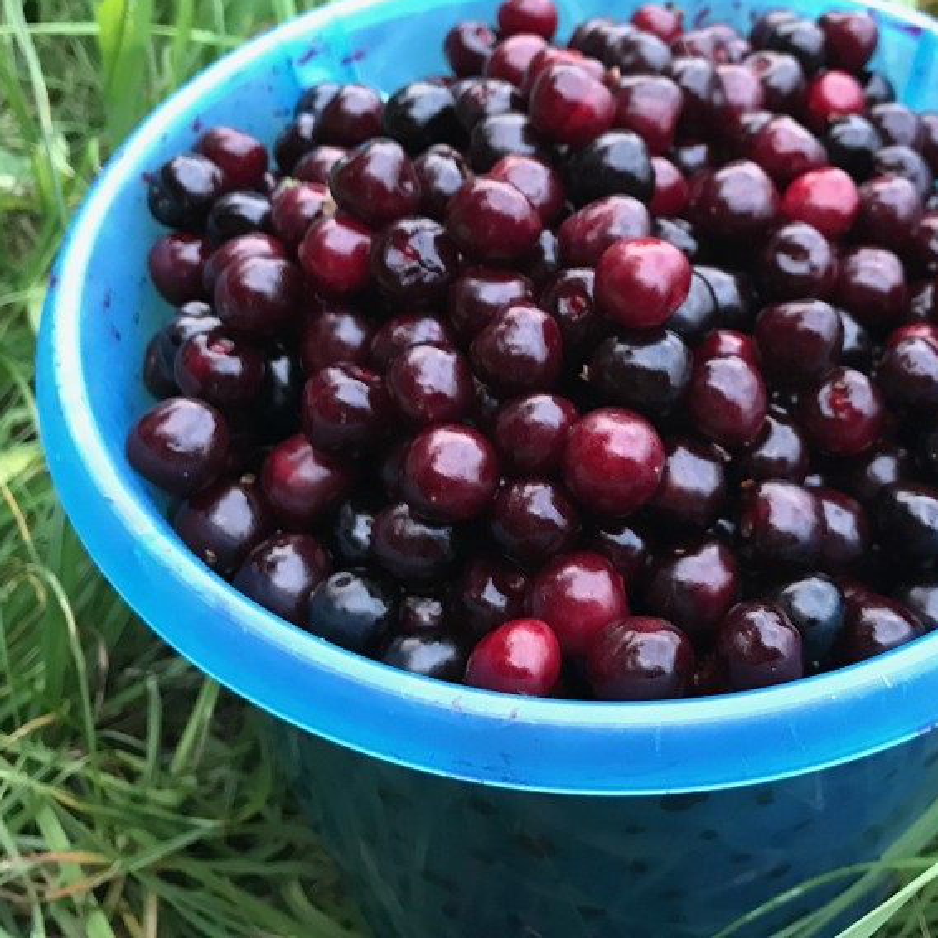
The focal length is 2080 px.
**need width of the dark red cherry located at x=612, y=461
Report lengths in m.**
Somewhere near 0.018 meters.

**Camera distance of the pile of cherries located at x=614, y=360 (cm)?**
Maybe 36.2 centimeters.

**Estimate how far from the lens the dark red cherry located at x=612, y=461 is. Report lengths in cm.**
Depth: 35.1 centimeters.

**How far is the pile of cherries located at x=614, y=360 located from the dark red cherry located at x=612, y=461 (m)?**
0.020 meters or so.

